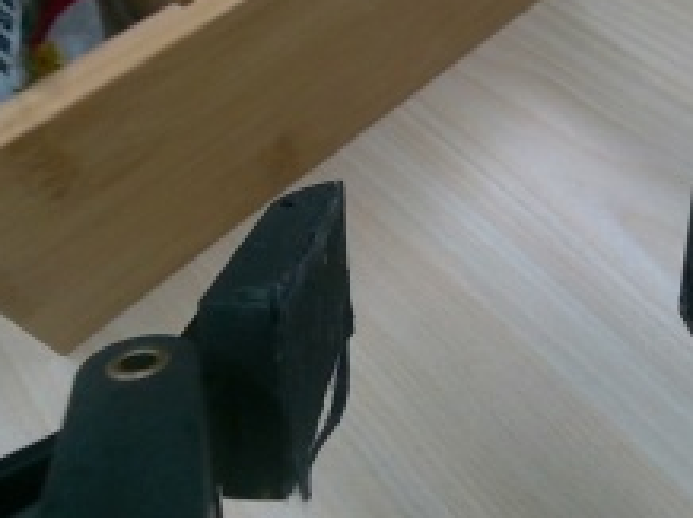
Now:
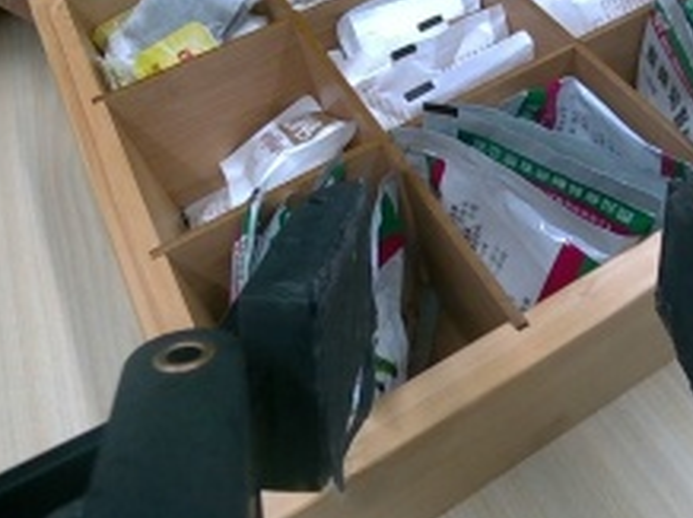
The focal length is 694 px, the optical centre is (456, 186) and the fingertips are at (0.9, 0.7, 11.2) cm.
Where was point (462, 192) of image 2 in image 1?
out of view
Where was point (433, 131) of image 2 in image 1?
out of view
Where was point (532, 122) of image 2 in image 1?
out of view
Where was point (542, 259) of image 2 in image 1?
out of view
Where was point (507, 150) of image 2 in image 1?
out of view
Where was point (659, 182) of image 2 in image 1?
out of view
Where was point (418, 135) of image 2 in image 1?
out of view
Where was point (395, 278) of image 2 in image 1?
[93, 23]
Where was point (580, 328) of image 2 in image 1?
out of view
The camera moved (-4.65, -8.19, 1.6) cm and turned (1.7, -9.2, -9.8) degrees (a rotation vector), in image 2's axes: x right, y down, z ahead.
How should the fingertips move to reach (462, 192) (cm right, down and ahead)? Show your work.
In image 1: out of view, so can't triangulate
Depth ~ 20.6 cm
Right of the camera = (x - centre x) * depth / focal length = (462 - 456) * 20.6 / 694 = 0.2 cm
Down from the camera = (y - centre y) * depth / focal length = (192 - 186) * 20.6 / 694 = 0.2 cm
Offset = (right, down, depth) - fingertips = (0.2, 0.2, 20.6) - (0.9, 0.7, 11.2) = (-0.7, -0.5, 9.4) cm
Between the fingers? no
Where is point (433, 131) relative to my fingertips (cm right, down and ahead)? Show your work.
In image 1: out of view, so can't triangulate
Depth ~ 19.9 cm
Right of the camera = (x - centre x) * depth / focal length = (433 - 456) * 19.9 / 694 = -0.7 cm
Down from the camera = (y - centre y) * depth / focal length = (131 - 186) * 19.9 / 694 = -1.6 cm
Offset = (right, down, depth) - fingertips = (-0.7, -1.6, 19.9) - (0.9, 0.7, 11.2) = (-1.6, -2.3, 8.7) cm
Between the fingers? no
